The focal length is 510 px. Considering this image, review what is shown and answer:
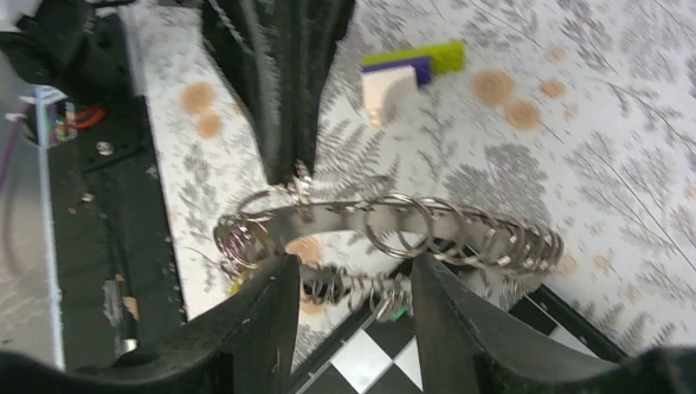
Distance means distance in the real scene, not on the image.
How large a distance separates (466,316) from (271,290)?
0.140ft

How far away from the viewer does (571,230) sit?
420 millimetres

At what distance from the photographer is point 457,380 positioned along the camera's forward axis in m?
0.08

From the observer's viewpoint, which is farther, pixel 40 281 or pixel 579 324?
pixel 40 281

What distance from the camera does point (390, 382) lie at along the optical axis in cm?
38.7

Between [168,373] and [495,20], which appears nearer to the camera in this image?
[168,373]

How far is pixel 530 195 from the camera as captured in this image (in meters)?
0.44

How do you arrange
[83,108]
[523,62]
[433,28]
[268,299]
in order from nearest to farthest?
[268,299] < [523,62] < [433,28] < [83,108]

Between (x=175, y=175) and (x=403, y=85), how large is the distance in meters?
0.24

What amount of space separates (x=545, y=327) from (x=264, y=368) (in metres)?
0.33

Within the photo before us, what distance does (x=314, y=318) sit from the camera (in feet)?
1.44

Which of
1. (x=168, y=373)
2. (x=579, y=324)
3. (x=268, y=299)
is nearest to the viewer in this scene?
(x=168, y=373)

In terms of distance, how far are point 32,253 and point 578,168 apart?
1.738 ft

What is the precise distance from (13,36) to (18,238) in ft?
0.69

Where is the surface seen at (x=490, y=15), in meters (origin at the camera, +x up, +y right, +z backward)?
(0.181, 0.143, -0.510)

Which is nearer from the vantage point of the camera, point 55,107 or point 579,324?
point 579,324

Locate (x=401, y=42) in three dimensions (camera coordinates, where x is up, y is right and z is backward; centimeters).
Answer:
(15.8, 5.5, -52.1)

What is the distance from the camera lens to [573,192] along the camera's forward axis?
1.413ft

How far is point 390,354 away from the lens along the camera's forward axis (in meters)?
0.40

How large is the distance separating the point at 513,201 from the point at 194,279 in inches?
11.60

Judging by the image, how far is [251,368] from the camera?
8.5 cm

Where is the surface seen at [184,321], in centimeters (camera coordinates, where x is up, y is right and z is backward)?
(-11.2, -14.7, -46.1)

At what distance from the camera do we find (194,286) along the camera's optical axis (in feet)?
1.55
